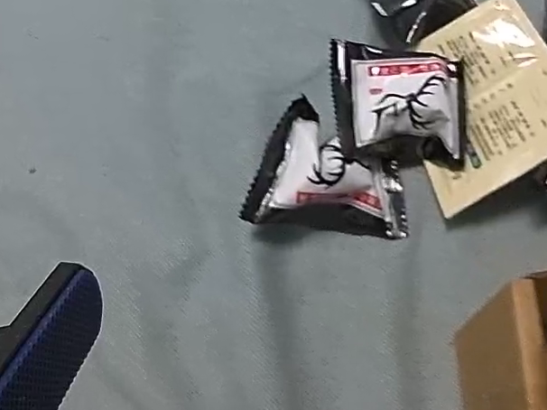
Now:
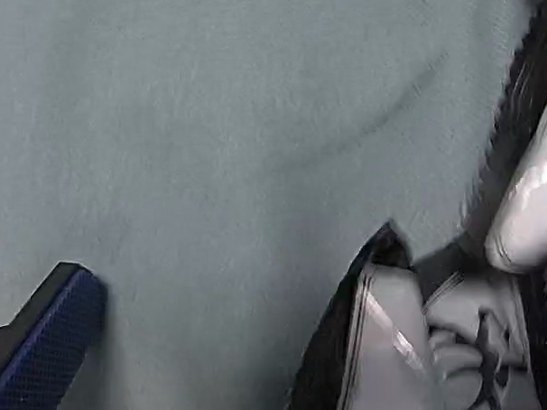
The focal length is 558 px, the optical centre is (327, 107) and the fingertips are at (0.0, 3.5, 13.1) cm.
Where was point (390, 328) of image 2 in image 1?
[304, 138]
